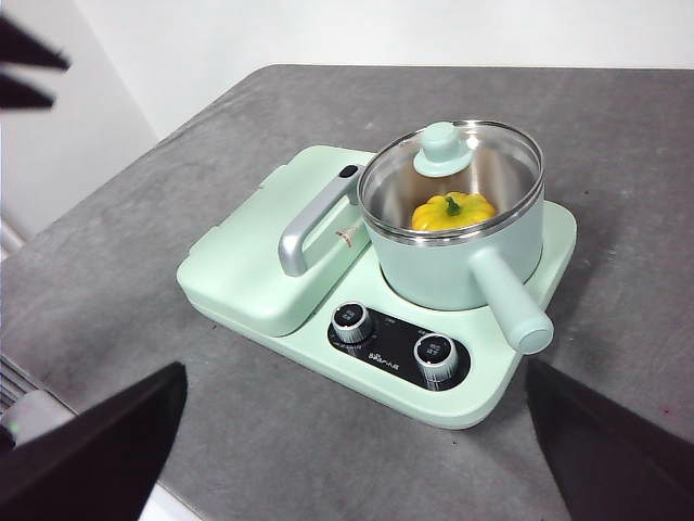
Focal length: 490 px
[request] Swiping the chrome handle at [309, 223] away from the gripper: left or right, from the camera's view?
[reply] Left.
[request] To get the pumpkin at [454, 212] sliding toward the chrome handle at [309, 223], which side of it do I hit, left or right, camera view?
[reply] Right.
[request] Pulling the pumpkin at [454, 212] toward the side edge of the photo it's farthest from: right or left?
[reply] Left.
